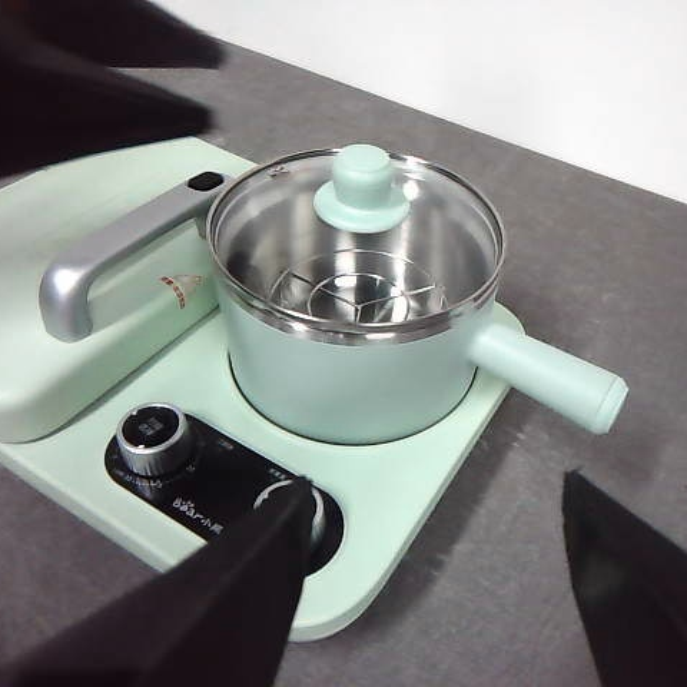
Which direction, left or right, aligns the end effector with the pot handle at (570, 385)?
Right
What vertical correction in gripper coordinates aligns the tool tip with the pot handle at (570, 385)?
Down 65mm
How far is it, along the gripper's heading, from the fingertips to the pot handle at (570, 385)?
About 187mm
